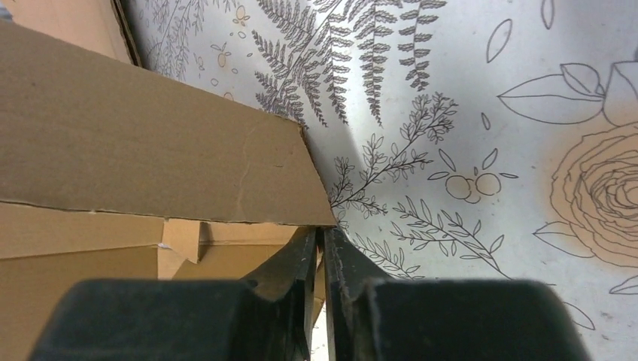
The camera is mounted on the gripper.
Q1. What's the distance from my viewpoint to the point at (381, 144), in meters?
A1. Depth: 0.138 meters.

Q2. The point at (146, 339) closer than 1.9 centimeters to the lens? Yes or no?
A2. No

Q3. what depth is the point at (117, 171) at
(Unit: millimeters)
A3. The camera is 94 millimeters from the point at (117, 171).

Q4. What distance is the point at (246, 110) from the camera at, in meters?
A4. 0.146 meters or so.

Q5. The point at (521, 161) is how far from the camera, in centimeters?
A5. It's roughly 10.3 centimeters from the lens.

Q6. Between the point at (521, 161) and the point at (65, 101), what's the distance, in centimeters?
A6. It's about 14.0 centimeters.

